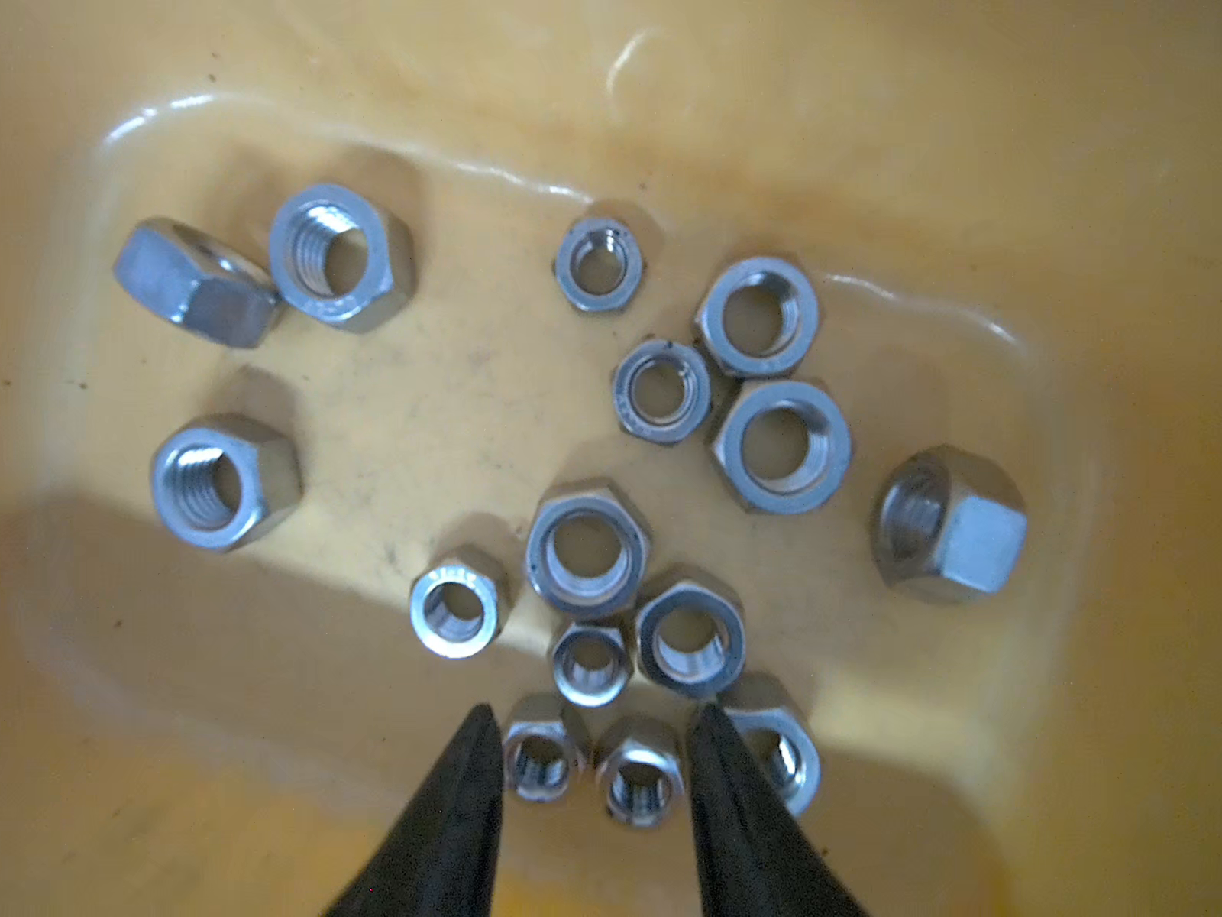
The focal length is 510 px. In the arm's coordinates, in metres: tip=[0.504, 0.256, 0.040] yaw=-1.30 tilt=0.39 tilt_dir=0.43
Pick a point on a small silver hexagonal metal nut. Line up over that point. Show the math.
Small silver hexagonal metal nut: pixel (595, 597)
Where the gripper would land: (596, 703)
Offset right in the image ≈ 0.000 m
Offset up in the image ≈ 0.022 m
Image right, in the arm's axes = (cos(yaw), sin(yaw)) = (cos(-1.30), sin(-1.30)) = (0.267, -0.964)
Image up, in the arm's axes = (-sin(yaw), cos(yaw)) = (0.964, 0.267)
Move = offset right * image right + offset up * image up = 0.000 * (0.267, -0.964) + 0.022 * (0.964, 0.267) = (0.021, 0.006) m
New position = tip + move = (0.504, 0.256) + (0.021, 0.006) = (0.525, 0.262) m
Distance to move = sqrt(0.021^2 + 0.006^2) = 0.022 m
Lined up before the move (within 0.02 m)? 0.022 >= 0.02, so no
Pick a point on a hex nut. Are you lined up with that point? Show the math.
Hex nut: pixel (227, 437)
Where the gripper would land: (596, 703)
Offset right in the image ≈ -0.073 m
Offset up in the image ≈ 0.051 m
Image right, in the arm's axes = (cos(yaw), sin(yaw)) = (cos(-1.30), sin(-1.30)) = (0.267, -0.964)
Image up, in the arm's axes = (-sin(yaw), cos(yaw)) = (0.964, 0.267)
Move = offset right * image right + offset up * image up = -0.073 * (0.267, -0.964) + 0.051 * (0.964, 0.267) = (0.030, 0.084) m
New position = tip + move = (0.504, 0.256) + (0.030, 0.084) = (0.534, 0.340) m
Distance to move = sqrt(0.030^2 + 0.084^2) = 0.089 m
Lined up (within 0.02 m)? 0.089 >= 0.02, so no
